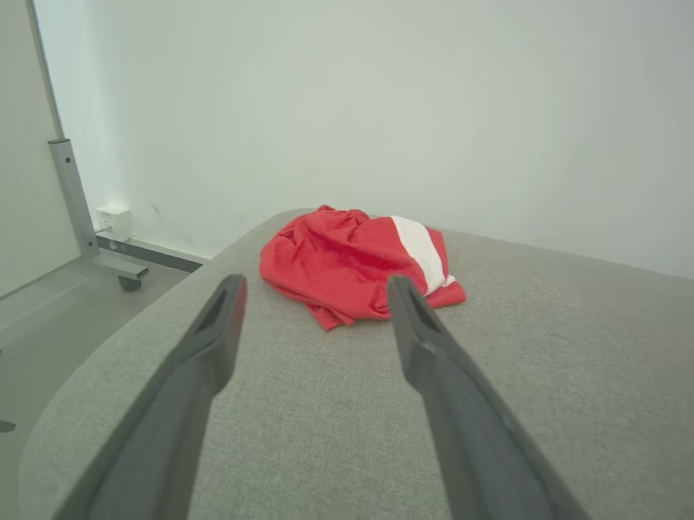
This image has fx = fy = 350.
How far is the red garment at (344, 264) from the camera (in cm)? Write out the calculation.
Real span ≈ 19.6 cm
Opposite edges: (266, 281), (443, 243)
Span in the image = √((443 - 266)² + (281 - 243)²) = 181 px
Depth = focal length × real span / span in the image = 350 × 19.6 / 181 = 37.9 cm
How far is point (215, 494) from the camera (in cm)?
20.3
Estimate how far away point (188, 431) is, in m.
0.069
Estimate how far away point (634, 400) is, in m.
0.244
